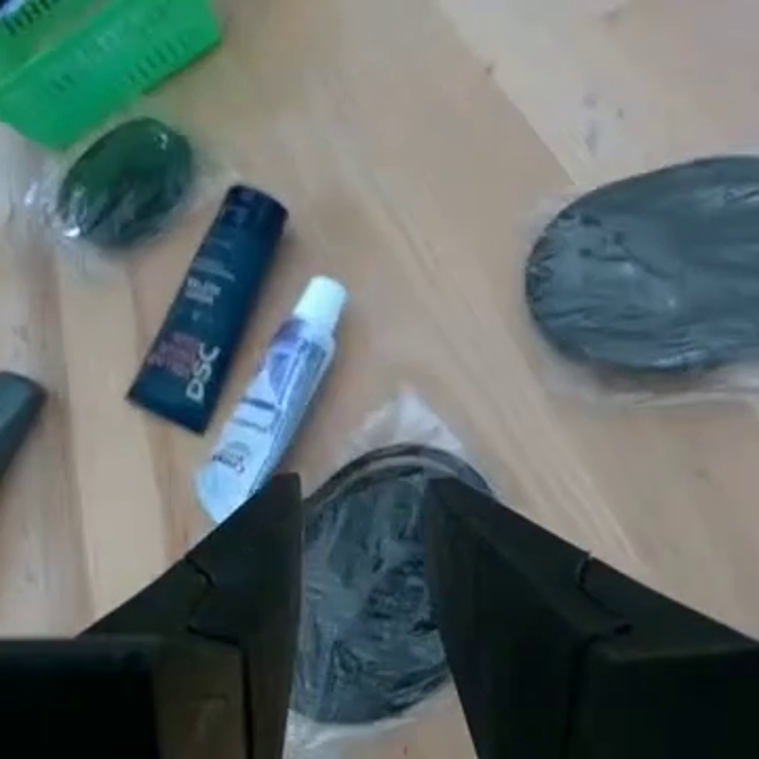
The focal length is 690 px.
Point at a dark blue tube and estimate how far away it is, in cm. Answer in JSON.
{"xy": [184, 372], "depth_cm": 28.5}
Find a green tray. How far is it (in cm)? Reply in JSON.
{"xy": [62, 62], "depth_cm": 37.2}
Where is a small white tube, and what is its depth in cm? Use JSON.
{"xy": [258, 433], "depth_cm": 24.7}
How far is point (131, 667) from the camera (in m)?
0.04
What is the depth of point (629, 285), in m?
0.22
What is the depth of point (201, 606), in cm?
6.4
